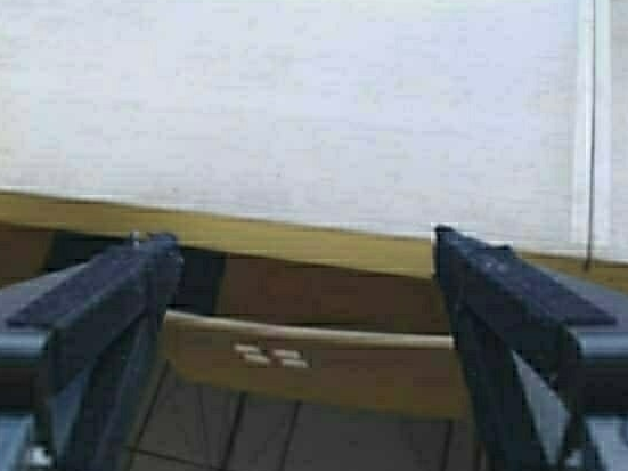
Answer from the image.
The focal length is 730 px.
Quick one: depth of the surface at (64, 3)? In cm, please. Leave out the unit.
94.5
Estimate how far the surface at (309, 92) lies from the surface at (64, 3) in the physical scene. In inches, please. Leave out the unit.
14.8
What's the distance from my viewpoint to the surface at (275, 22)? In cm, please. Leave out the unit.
87.4
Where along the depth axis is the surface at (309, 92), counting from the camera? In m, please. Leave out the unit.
0.803
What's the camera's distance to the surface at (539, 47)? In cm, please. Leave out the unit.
80.2
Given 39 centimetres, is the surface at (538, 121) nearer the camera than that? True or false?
false
